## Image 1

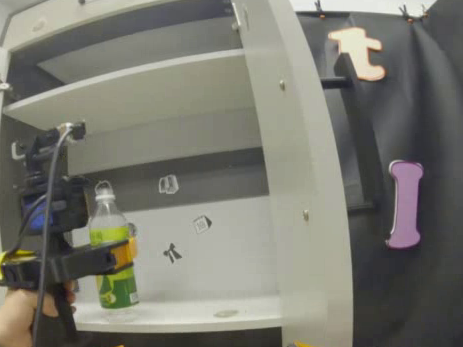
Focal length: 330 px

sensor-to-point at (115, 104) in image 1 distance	0.589 metres
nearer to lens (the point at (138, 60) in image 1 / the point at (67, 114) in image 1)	the point at (67, 114) in image 1
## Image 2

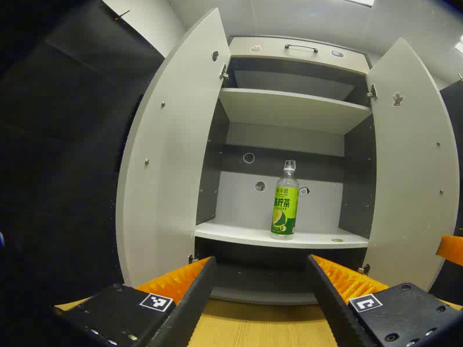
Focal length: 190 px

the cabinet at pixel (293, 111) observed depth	0.541 metres
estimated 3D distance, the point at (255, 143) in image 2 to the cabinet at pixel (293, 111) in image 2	0.202 metres
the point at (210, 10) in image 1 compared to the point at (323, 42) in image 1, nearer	the point at (210, 10) in image 1
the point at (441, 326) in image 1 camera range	0.756 metres
